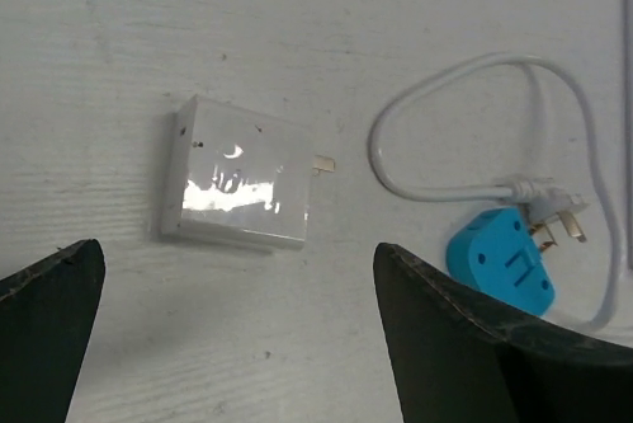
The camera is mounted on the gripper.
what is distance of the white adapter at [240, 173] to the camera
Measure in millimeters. 199 millimeters
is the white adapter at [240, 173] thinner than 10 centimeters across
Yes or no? Yes
